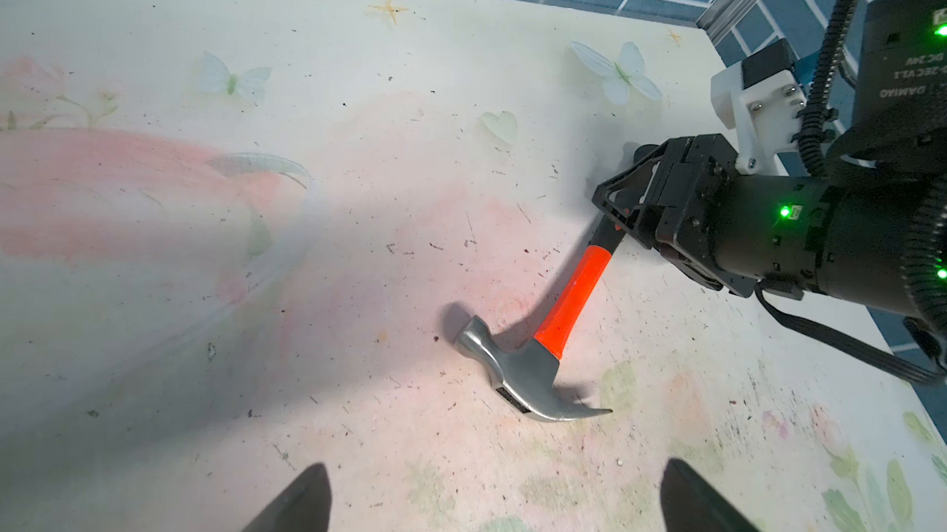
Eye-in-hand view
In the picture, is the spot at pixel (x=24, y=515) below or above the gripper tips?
Below

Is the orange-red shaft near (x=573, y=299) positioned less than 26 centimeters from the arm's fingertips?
Yes

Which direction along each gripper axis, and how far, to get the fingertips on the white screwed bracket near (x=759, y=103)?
Right 16.2 centimeters, up 5.8 centimeters, forward 18.3 centimeters

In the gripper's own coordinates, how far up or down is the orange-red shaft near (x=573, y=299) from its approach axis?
Down 6.2 centimeters

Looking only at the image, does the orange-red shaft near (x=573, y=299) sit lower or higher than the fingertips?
Higher

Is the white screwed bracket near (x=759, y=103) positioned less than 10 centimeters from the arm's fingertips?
No

